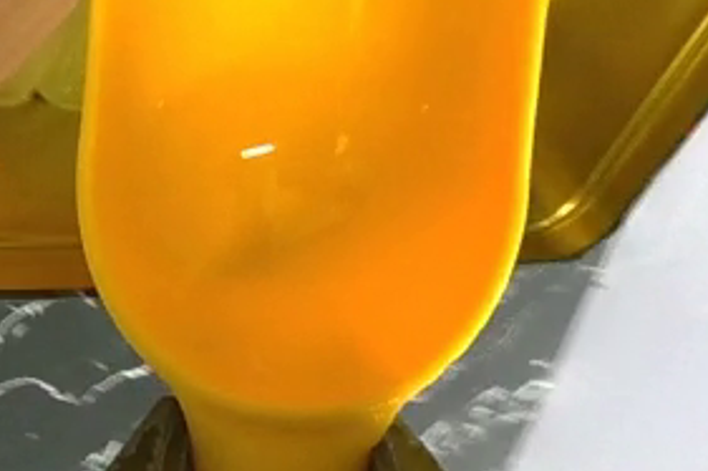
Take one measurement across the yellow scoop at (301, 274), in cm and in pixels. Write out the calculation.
True size ≈ 4.8 cm
Edge pixels: (88, 259), (500, 289)
Size in the image = √((500 - 88)² + (289 - 259)²) = 413 px
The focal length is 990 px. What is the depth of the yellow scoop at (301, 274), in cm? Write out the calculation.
Depth = focal length × true size / size in the image = 990 × 4.8 / 413 = 11.5 cm
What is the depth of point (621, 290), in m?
0.57
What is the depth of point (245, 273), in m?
0.11
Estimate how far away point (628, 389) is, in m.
0.59
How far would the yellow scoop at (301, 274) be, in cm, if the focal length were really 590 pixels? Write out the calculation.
Depth = focal length × true size / size in the image = 590 × 4.8 / 413 = 6.9 cm
